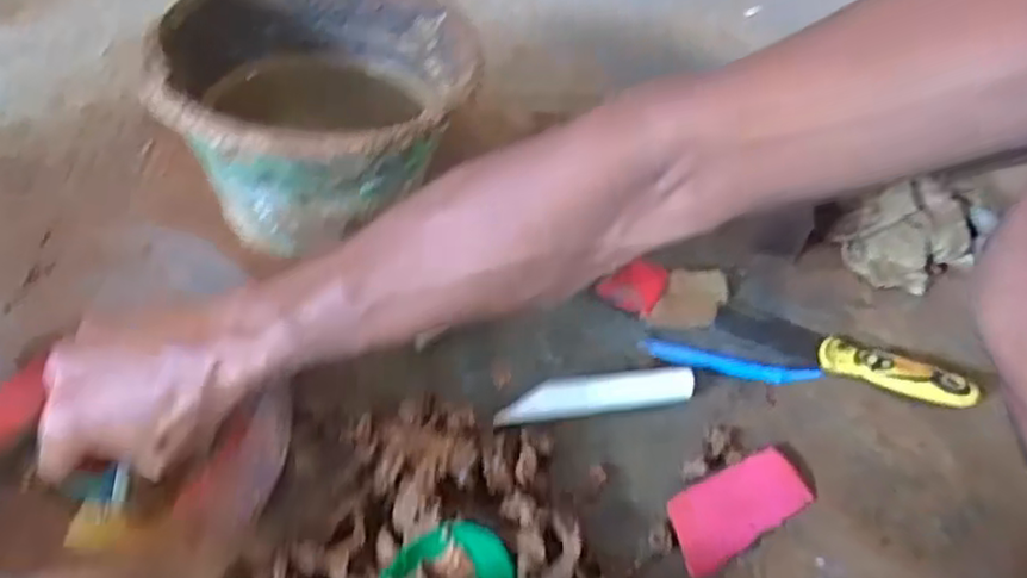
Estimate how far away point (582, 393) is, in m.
0.59
